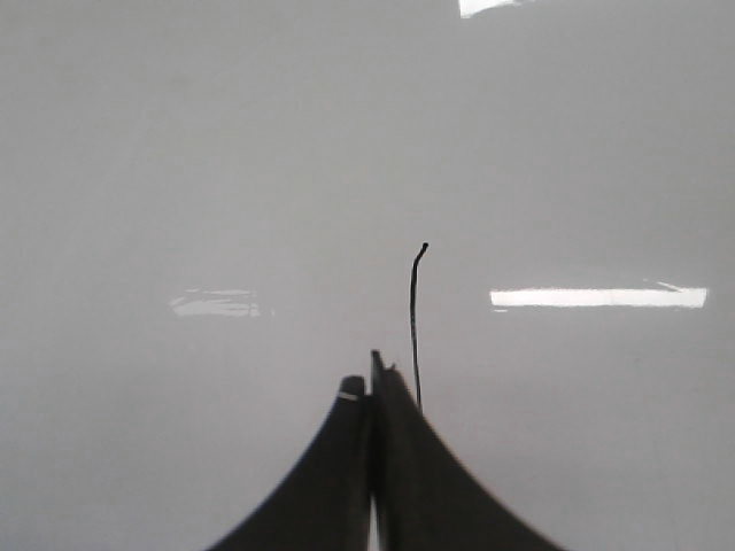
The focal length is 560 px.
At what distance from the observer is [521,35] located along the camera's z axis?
1.362 feet

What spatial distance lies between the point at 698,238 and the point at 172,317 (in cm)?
39.3

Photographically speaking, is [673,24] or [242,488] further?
[242,488]

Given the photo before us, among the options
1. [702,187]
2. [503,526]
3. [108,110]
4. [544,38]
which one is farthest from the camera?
[108,110]

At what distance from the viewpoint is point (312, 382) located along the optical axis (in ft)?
1.404

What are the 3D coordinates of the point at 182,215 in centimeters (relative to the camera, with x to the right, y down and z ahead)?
(-15.4, -4.0, 48.2)

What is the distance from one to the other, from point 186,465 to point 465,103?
1.158ft

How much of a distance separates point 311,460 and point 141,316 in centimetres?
43.9

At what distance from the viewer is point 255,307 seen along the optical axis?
450mm

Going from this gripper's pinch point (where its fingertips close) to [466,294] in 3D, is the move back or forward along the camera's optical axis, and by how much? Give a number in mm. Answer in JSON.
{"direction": "forward", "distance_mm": 287}

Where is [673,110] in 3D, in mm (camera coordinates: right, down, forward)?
(206, -101, 379)

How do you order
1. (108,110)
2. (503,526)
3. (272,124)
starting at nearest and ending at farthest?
(503,526) → (272,124) → (108,110)

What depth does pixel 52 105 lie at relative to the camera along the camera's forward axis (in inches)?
21.18

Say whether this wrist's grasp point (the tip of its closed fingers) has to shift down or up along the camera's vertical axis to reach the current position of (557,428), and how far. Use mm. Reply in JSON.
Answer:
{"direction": "down", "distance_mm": 78}

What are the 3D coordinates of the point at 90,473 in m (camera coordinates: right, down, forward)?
(-0.228, 0.176, 0.476)

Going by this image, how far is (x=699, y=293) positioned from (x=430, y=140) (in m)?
0.207

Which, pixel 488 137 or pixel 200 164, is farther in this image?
pixel 200 164

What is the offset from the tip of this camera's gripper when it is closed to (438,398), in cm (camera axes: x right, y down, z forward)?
(5.0, 6.5, 28.4)

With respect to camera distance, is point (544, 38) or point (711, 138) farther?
point (544, 38)

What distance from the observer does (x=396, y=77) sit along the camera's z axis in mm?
439

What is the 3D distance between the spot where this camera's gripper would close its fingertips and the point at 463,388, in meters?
0.293

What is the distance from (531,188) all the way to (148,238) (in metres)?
0.318

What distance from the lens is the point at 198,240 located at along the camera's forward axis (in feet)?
1.554

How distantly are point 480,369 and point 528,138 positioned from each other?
0.167m

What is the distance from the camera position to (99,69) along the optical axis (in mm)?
526

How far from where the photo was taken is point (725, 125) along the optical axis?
0.369 metres

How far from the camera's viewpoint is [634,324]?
37.0 cm
